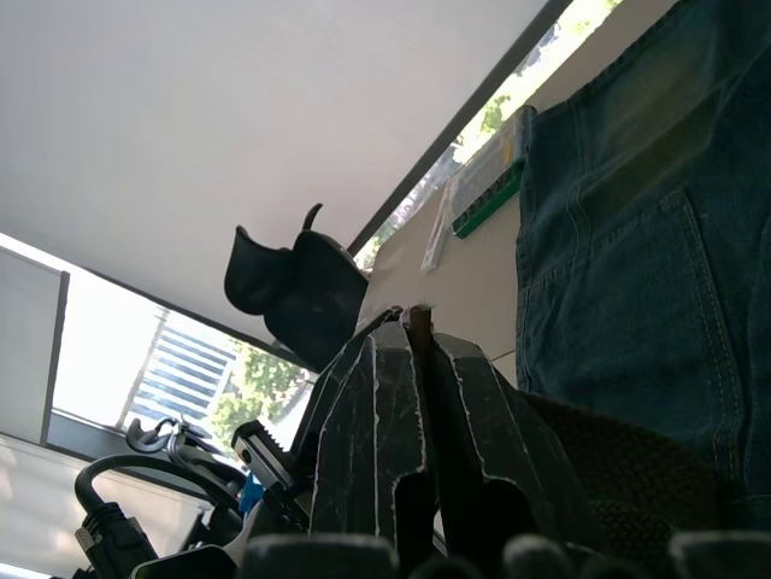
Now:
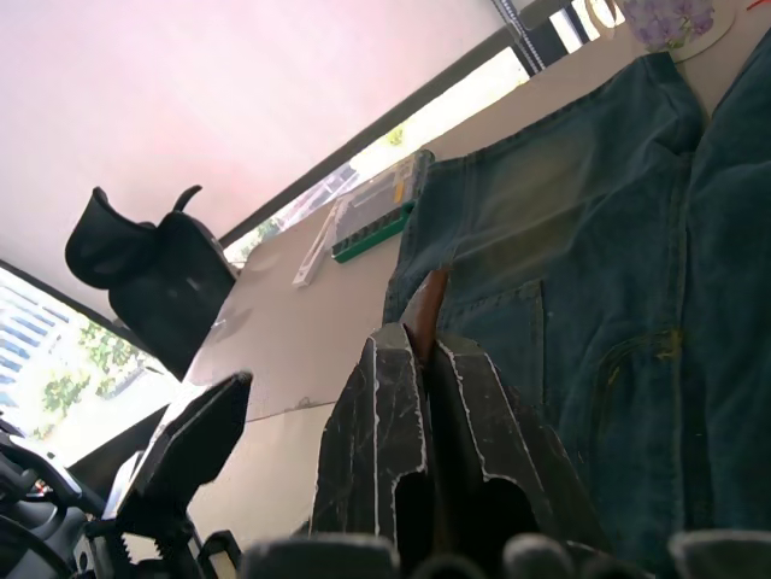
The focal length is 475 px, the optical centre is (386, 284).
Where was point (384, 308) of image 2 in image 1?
[517, 267]
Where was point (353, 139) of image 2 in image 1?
[452, 120]
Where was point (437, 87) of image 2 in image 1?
[527, 43]
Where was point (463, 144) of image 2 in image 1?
[563, 88]
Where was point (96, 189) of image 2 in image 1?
[238, 227]
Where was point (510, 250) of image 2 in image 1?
[637, 173]
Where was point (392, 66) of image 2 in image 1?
[475, 37]
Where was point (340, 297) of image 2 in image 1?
[469, 269]
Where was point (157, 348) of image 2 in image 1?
[312, 362]
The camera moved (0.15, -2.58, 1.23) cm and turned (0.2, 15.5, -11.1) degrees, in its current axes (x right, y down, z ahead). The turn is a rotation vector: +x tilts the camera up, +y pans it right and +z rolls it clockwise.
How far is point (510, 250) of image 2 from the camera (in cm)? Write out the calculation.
Match in image 1: (637, 173)
Lens distortion: small
With the camera's turn undone = (637, 173) rotated by (-0.2, -15.5, 11.1) degrees = (505, 219)
Shift in y = 219 - 250 = -31 px
Pixels from centre = 219 - 284 = -65 px
Depth = (focal length · move down - pixels from centre · move ahead) / shift = (475 · (-2.58) - (-65) · 1.23) / (-31) = (-1225.5 - (-79.95)) / (-31) = -1145.55 / (-31) = 37.0 cm
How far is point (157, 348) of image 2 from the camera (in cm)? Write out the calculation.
Match in image 1: (312, 362)
Lens distortion: small
With the camera's turn undone = (312, 362) rotated by (-0.2, -15.5, 11.1) degrees = (156, 340)
Shift in y = 340 - 348 = -8 px, too small to triangulate
Depth by eye ≈ 115.0 cm
